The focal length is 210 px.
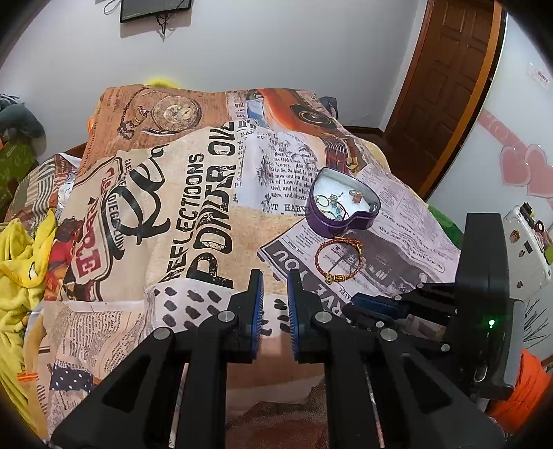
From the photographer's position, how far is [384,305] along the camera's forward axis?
6.46 inches

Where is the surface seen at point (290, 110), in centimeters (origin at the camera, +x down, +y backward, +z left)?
(-35.8, -61.1, -4.3)

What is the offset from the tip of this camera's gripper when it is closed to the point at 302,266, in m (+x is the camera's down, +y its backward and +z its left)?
(0.011, -0.091, -0.027)

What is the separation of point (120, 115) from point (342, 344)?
1.985 ft

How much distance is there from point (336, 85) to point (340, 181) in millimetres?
1567

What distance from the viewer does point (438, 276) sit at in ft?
0.690

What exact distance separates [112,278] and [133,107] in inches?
17.38

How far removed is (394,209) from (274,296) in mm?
242

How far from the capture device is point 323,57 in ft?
3.838

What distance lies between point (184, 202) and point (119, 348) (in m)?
0.179

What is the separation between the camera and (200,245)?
178 millimetres

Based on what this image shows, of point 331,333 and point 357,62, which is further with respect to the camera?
point 357,62

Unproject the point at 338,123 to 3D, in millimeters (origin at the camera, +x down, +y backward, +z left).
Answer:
(-336, -645, -209)

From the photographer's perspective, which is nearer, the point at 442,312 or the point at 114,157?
the point at 442,312

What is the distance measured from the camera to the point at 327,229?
0.248 m

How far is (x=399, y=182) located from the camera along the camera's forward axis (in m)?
0.374

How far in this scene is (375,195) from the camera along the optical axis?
0.901 feet

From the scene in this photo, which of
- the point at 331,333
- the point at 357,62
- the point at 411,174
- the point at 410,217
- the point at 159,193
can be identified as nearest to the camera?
the point at 331,333

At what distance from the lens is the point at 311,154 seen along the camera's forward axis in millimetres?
335

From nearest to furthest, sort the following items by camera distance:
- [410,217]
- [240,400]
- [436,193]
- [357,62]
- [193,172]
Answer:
[240,400] < [193,172] < [410,217] < [436,193] < [357,62]

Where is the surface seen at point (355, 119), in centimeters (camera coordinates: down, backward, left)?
(-99.5, -177.8, -75.7)

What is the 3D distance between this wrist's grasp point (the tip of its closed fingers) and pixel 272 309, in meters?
0.055

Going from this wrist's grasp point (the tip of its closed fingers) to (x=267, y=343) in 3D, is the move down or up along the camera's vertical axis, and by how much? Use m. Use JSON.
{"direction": "down", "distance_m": 0.054}

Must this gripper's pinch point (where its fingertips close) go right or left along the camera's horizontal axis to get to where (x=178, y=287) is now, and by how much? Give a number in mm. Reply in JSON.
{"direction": "left", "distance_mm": 72}

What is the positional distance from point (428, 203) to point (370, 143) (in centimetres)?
90.1

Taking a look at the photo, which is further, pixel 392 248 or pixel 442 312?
pixel 392 248

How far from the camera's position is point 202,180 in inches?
10.65
